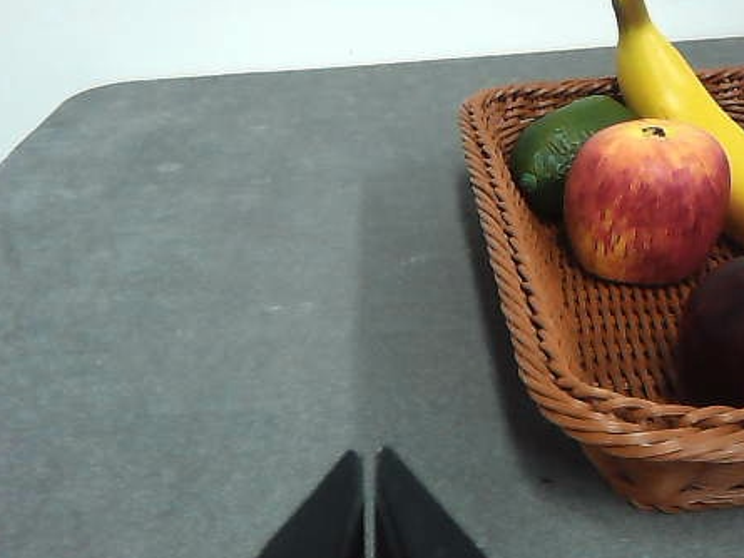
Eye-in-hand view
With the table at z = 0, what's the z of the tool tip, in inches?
approximately 4.5 in
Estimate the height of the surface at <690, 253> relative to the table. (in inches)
approximately 1.3 in
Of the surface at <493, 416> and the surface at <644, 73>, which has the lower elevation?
the surface at <493, 416>
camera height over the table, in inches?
approximately 8.1 in
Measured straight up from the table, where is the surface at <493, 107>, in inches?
approximately 2.3 in
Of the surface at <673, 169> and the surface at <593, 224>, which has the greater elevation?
the surface at <673, 169>
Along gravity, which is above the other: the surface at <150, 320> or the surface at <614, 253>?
the surface at <614, 253>
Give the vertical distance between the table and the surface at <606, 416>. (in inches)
approximately 2.4 in
